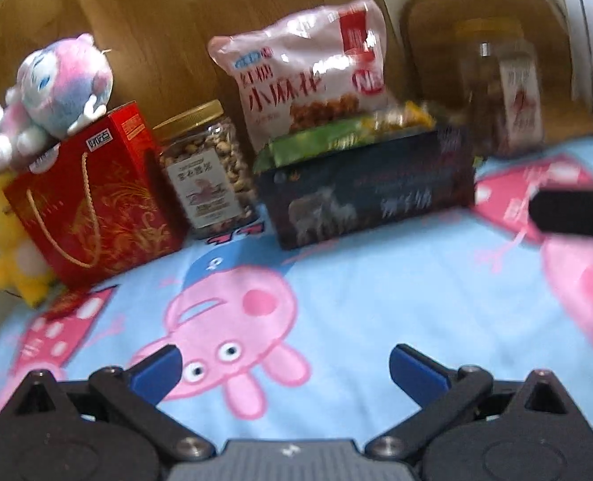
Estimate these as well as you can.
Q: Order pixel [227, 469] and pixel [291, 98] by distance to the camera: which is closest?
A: Of pixel [227, 469] and pixel [291, 98], the lower depth value goes to pixel [227, 469].
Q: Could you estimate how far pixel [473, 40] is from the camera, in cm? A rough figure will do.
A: The distance from the camera to pixel [473, 40] is 29 centimeters.
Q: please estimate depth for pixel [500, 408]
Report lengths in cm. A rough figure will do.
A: The distance from the camera to pixel [500, 408] is 7 centimeters.
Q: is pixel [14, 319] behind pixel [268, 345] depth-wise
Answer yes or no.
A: yes
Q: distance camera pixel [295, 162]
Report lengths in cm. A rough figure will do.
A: From the look of it, pixel [295, 162] is 28 centimeters from the camera.
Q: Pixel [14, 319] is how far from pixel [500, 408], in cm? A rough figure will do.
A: The real-world distance between pixel [500, 408] and pixel [14, 319] is approximately 65 centimeters.
